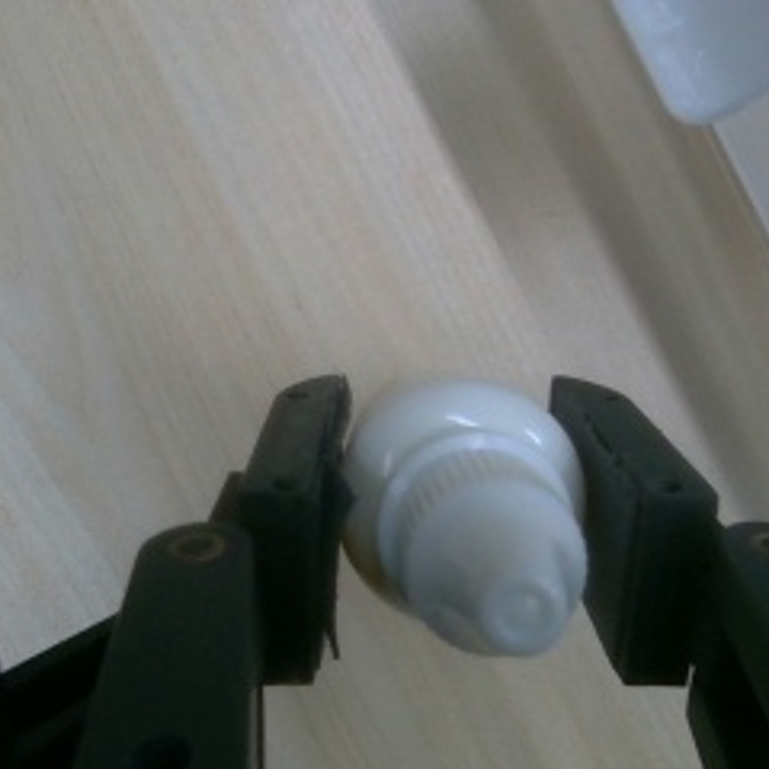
Before the grasp: does the white tube at [469, 514] fit within a 1.6 in grip aperture? Answer yes or no. yes
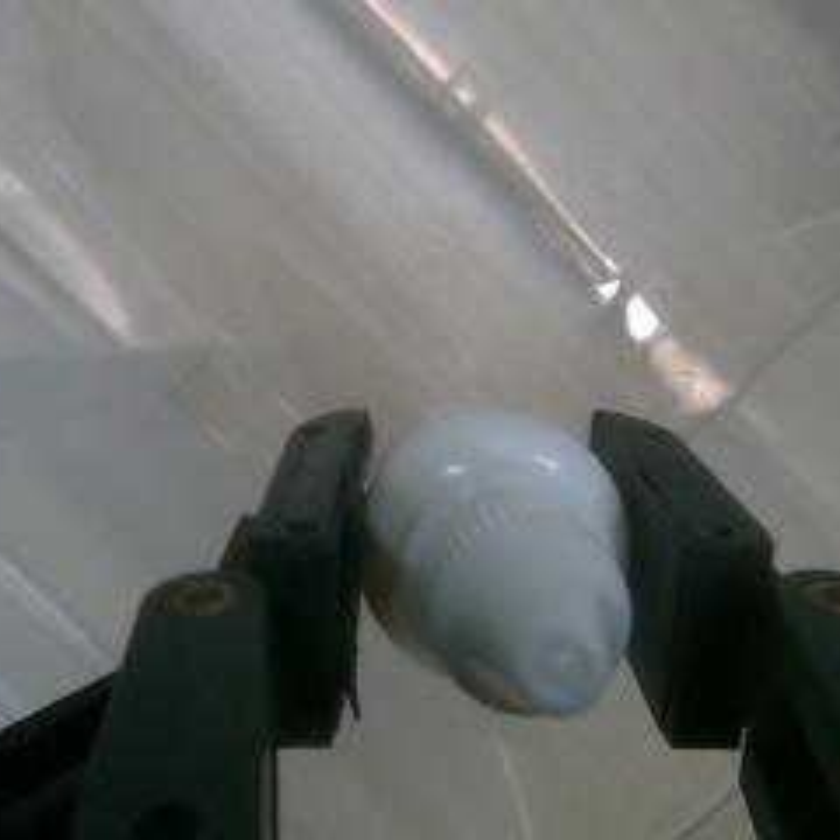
Before the grasp: does the white bulb at [502, 586] fit within a 0.6 in grip aperture? Answer yes or no. no
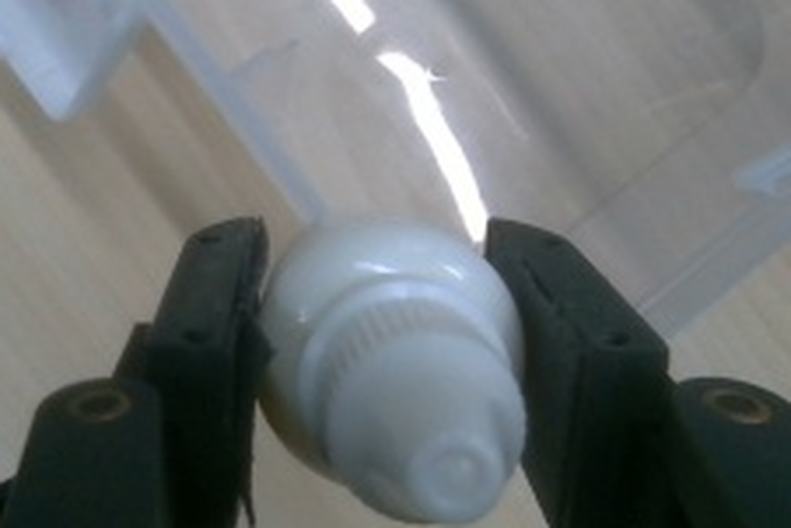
Before the grasp: does the small white plastic bottle at [393, 365] fit within a 0.5 in grip aperture? Answer yes or no. no
